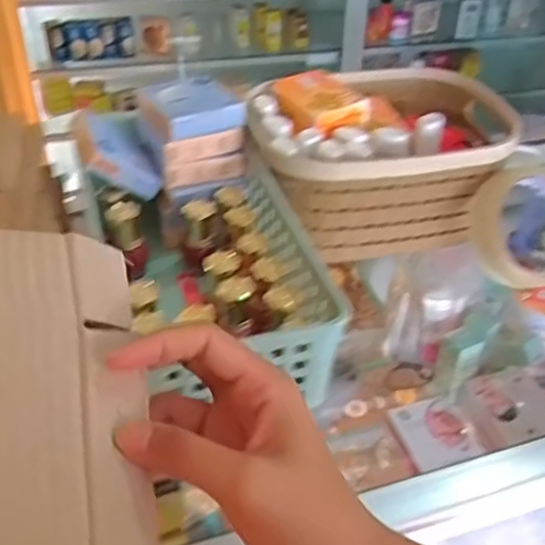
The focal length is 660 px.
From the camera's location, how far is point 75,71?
73.80 inches

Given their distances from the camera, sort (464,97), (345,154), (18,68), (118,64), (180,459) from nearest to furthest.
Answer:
(180,459) → (345,154) → (464,97) → (18,68) → (118,64)

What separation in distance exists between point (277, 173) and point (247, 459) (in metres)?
0.29

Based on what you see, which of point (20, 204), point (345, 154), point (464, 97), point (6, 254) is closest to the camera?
point (6, 254)

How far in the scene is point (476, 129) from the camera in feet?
1.95

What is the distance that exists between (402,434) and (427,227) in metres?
0.24

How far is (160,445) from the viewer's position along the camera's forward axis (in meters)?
0.26

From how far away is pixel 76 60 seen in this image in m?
1.77

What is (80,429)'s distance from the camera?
0.26 metres

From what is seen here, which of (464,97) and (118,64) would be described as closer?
(464,97)

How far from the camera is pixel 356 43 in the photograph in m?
1.93

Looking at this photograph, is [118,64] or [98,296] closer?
[98,296]

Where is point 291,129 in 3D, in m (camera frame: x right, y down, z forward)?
(0.015, -0.115, 0.530)

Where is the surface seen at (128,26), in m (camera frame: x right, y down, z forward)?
(-0.377, -0.642, 1.727)

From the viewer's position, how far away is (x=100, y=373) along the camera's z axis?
268 mm

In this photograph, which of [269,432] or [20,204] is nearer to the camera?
[269,432]

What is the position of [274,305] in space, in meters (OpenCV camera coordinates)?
(0.002, 0.021, 0.420)

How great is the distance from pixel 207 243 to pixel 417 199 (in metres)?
0.17

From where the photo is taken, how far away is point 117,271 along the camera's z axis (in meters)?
0.30

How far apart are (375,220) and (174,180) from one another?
0.16 m

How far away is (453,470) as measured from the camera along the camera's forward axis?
1.370ft

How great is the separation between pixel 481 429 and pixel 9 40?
1.20m

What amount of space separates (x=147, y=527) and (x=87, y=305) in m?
0.09
